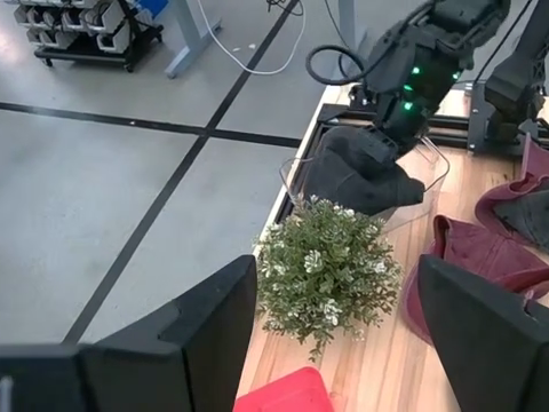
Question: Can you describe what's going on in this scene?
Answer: A wrist or gripper camera looks down at a workspace with a light wooden tabletop holding a bushy green plant, some maroon and dark fabric items, and a red object. A black robotic arm with glowing green lights is mounted near the table's edge. Beyond it is a gray floor crossed by dark lines, with some cables and equipment in the background.

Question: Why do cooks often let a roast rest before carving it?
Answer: Resting helps the meat hold on to its juices when it is sliced.

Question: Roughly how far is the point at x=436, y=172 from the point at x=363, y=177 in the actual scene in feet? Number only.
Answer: 0.9

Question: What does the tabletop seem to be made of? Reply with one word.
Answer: Wood

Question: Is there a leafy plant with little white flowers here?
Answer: Yes, there is.

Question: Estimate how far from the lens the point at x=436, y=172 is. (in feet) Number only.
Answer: 2.3

